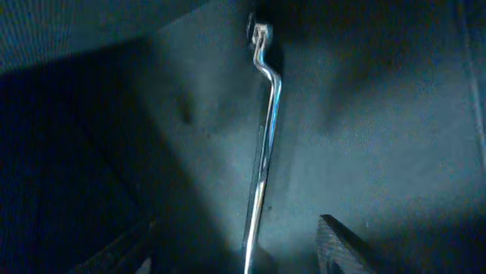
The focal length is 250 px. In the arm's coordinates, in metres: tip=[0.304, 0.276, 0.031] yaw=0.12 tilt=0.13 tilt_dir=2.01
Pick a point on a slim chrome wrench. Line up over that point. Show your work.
Slim chrome wrench: pixel (264, 144)
Going straight down, the gripper lands at: (243, 178)
Offset right in the picture ~ 0.010 m
Offset up in the picture ~ 0.019 m
Picture right, in the arm's axes = (cos(yaw), sin(yaw)) = (cos(0.12), sin(0.12)) = (0.993, 0.120)
Picture up, in the arm's axes = (-sin(yaw), cos(yaw)) = (-0.120, 0.993)
Move = offset right * picture right + offset up * picture up = 0.010 * (0.993, 0.120) + 0.019 * (-0.120, 0.993) = (0.008, 0.020) m
Target = tip + move = (0.304, 0.276) + (0.008, 0.020) = (0.312, 0.296) m
Distance to move = sqrt(0.008**2 + 0.020**2) = 0.022 m
Lined up already (within 0.02 m)? 0.022 >= 0.02, so no
